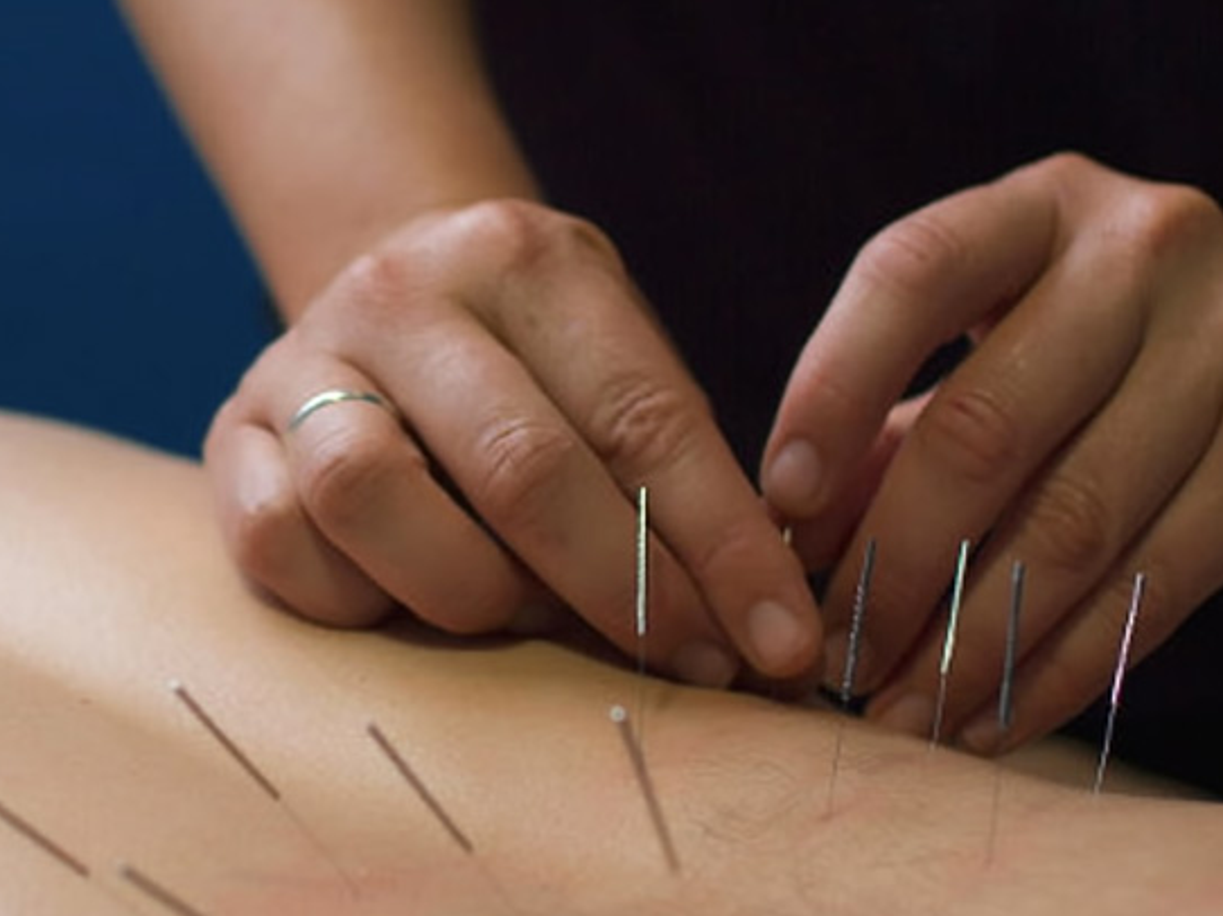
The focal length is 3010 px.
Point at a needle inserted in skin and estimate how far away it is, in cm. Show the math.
Position in the image: (1007, 693)
Opposite edges: (989, 860), (1018, 558)
Apparent size = sqrt((1018 - 989)^2 + (860 - 558)^2) = 303 px
Real size ≈ 4.8 cm
Distance from the camera = focal length * real size / apparent size = 3010 * 4.8 / 303 = 47.7 cm
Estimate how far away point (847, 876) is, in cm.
40.6
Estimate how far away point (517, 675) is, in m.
0.47
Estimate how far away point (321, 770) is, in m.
0.44
